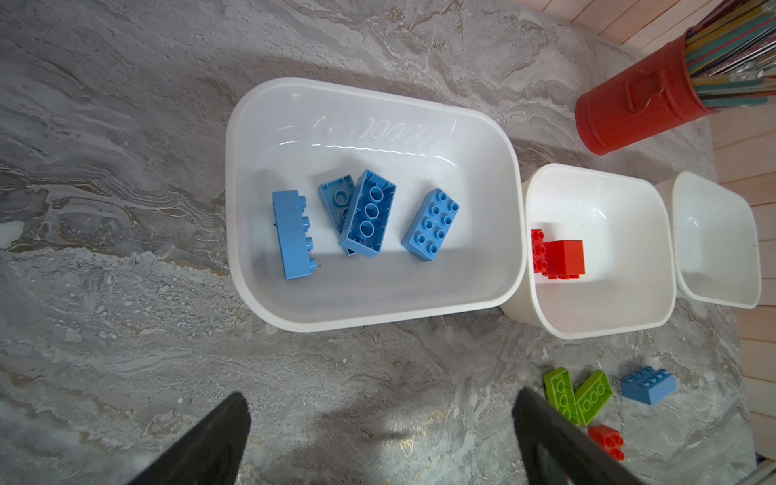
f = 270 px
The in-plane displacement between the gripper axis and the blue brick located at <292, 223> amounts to 6.7 centimeters left and 1.0 centimeters up.
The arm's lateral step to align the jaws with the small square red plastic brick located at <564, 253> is 21.0 centimeters right.
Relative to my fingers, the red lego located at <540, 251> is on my right.
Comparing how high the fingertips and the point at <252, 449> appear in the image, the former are higher.
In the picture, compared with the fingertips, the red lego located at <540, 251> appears higher.
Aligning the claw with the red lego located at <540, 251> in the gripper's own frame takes 18.1 centimeters right and 5.4 centimeters down.
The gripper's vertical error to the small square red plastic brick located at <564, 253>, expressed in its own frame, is 5.7 centimeters down.
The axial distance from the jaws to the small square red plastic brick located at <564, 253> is 21.1 centimeters.
